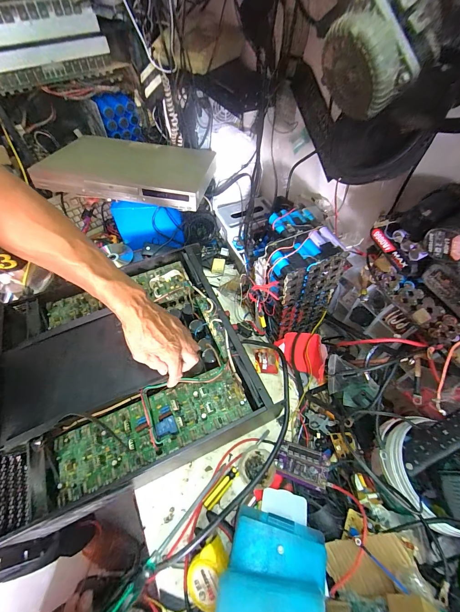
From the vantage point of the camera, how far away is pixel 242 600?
0.332 m

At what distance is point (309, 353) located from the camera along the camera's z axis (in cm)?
57.0

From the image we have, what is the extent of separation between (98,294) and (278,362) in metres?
0.406

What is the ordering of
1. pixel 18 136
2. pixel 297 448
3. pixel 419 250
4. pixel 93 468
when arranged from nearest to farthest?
pixel 419 250 → pixel 93 468 → pixel 297 448 → pixel 18 136

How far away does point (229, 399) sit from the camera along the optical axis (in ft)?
1.564

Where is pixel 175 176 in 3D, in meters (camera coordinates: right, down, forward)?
(-0.134, -0.318, 0.651)

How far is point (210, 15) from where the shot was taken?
0.687 meters

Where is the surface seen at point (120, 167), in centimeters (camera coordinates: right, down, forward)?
(-28.2, -35.8, 68.2)

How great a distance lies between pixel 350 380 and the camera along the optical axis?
0.506m

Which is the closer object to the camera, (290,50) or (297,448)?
(297,448)

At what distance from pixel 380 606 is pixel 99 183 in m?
0.881

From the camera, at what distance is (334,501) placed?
16.88 inches

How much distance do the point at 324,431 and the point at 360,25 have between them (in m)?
0.544

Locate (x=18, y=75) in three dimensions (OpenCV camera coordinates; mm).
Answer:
(-531, -579, 665)

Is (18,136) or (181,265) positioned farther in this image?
(18,136)

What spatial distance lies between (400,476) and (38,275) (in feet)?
3.842

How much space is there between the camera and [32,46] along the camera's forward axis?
25.36 inches

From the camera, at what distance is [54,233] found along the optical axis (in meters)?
0.328

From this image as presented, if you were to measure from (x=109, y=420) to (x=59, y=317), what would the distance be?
271 millimetres

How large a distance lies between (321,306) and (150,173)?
52.0cm

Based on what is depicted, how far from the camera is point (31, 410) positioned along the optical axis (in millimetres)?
441

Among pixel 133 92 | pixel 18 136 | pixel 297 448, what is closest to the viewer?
pixel 297 448
